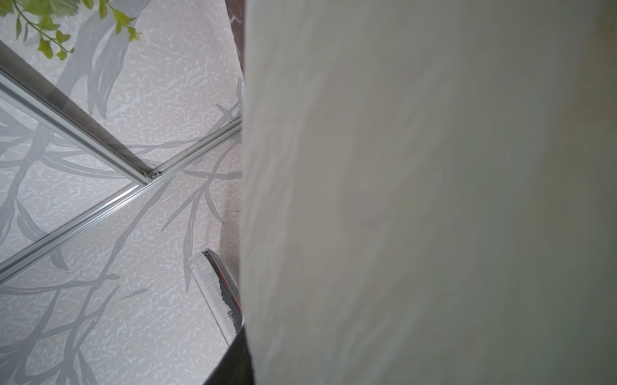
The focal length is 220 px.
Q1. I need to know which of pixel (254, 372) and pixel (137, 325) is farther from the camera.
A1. Pixel (137, 325).

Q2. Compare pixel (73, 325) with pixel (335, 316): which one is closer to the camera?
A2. Pixel (335, 316).

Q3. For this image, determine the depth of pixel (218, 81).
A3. 0.599 metres.

